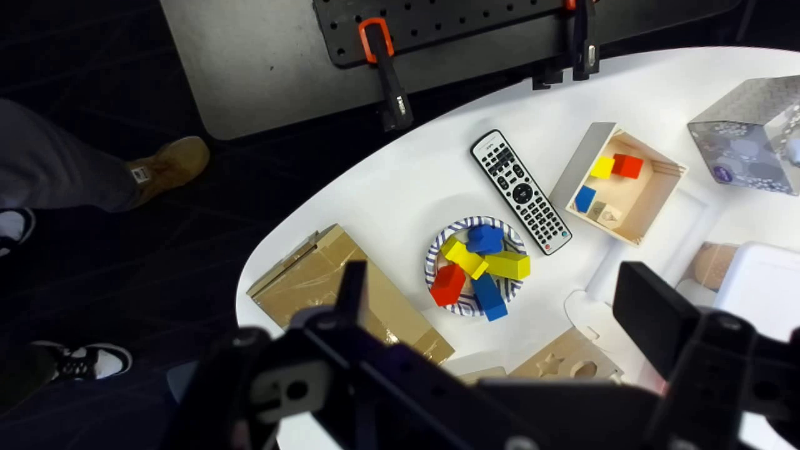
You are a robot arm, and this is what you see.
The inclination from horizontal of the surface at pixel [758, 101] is 90 degrees.
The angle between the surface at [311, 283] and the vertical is 80 degrees.
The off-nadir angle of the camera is 15 degrees.
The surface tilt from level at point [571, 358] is 89 degrees.
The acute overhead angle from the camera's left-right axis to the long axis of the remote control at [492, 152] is 52 degrees.
